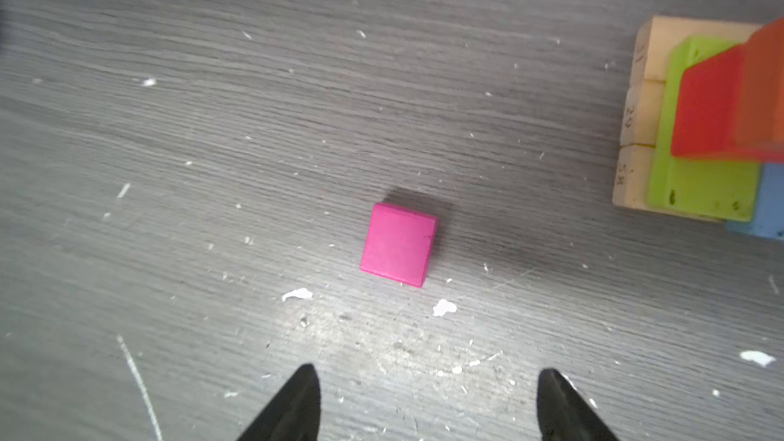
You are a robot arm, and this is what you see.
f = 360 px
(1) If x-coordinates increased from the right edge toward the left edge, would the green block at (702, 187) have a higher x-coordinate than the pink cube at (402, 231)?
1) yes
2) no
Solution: 2) no
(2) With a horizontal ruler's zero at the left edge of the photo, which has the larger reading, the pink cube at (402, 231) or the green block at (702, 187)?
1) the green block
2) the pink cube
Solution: 1) the green block
